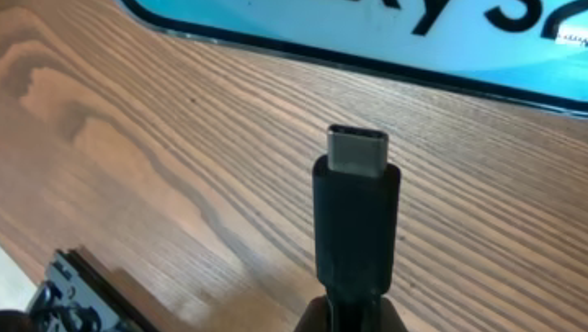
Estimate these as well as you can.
Report the depth value at the point at (265, 74). A rough figure will do. Approx. 44 cm.
Give me the range from the camera to the point at (547, 149). A rough figure will do. Approx. 30 cm.
Tell me the distance from the camera to the point at (559, 329). A rough figure will do. Approx. 29 cm.
Is it the case that the point at (476, 269) lies farther from the camera than the point at (106, 201)? No.
Of the point at (520, 216) and the point at (244, 82), is the latter farther from the camera? Yes.
Compute the norm of the vector from the point at (520, 216) to the point at (265, 74). A rough figure will do. Approx. 23 cm.
Give the 3D distance separating the point at (559, 329) and the point at (476, 269). A rough figure will do. Approx. 6 cm.
